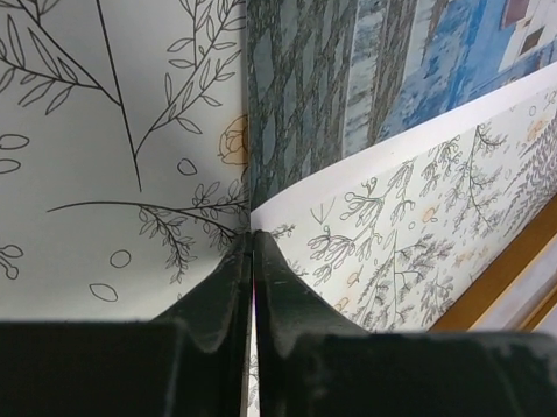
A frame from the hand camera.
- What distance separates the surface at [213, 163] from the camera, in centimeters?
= 12.3
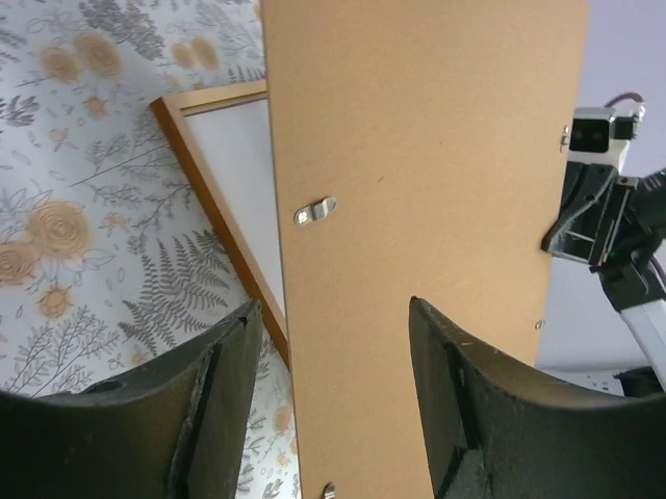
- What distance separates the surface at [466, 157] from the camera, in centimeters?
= 25.7
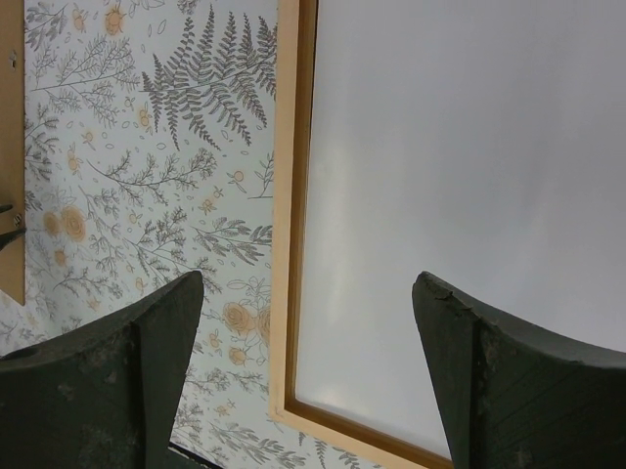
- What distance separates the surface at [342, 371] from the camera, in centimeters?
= 29.7
